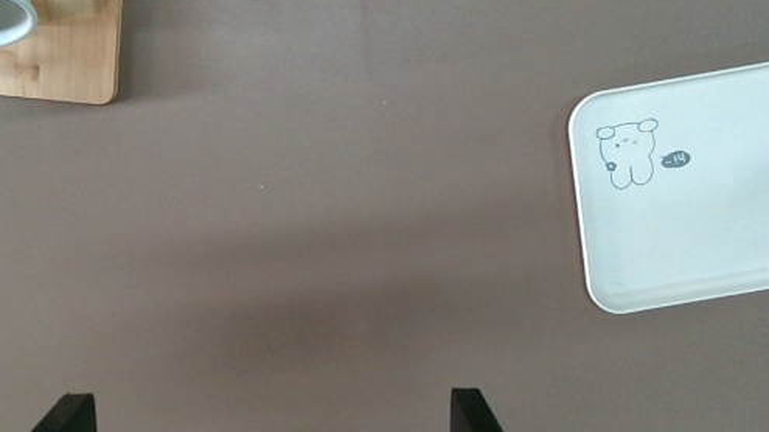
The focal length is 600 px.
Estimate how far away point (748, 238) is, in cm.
58.2
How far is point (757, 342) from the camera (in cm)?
59.7
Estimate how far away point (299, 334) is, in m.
0.60
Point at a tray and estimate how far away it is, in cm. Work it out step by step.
Pixel: (688, 163)
Opposite edges: (681, 78), (717, 296)
Apparent span = sqrt((717 - 681)^2 + (296 - 78)^2) = 221 px
Real span: about 21.7 cm
Distance from the camera = focal length * real span / apparent span = 600 * 21.7 / 221 = 58.9 cm
